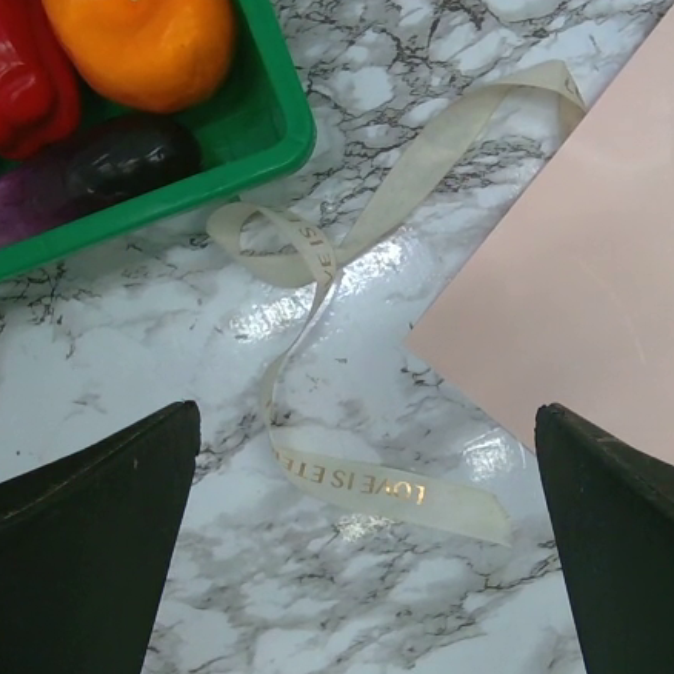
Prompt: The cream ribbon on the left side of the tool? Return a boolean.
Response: true

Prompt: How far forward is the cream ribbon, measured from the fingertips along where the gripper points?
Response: 0.063 m

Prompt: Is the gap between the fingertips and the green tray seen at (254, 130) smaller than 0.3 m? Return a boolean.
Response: true

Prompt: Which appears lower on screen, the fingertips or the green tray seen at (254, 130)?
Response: the fingertips

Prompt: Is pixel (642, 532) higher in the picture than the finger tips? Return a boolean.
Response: false

